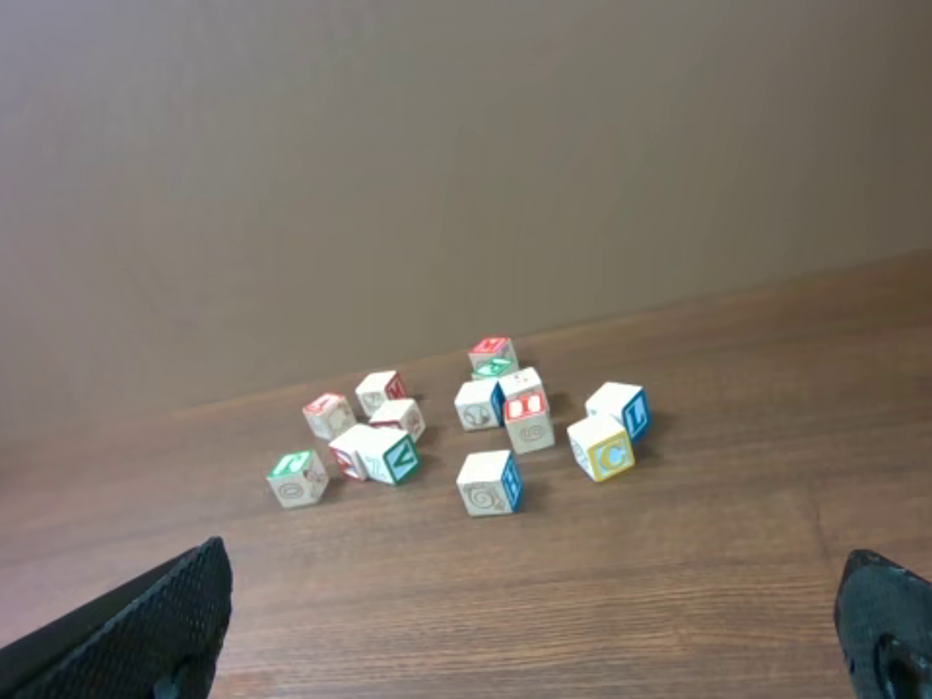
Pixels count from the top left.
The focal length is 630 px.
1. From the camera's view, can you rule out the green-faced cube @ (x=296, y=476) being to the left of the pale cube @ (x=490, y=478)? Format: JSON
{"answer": "no"}
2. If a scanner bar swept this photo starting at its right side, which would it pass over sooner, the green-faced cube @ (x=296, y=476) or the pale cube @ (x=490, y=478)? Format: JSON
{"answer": "the pale cube"}
